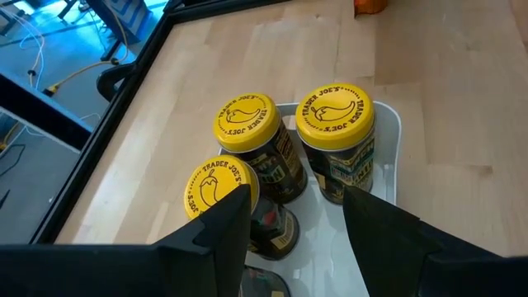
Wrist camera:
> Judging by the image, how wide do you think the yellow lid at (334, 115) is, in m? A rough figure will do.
0.05 m, roughly.
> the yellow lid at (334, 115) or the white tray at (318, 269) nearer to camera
Going with the yellow lid.
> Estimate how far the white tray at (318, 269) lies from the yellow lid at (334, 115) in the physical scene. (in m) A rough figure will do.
Looks like 0.13 m.
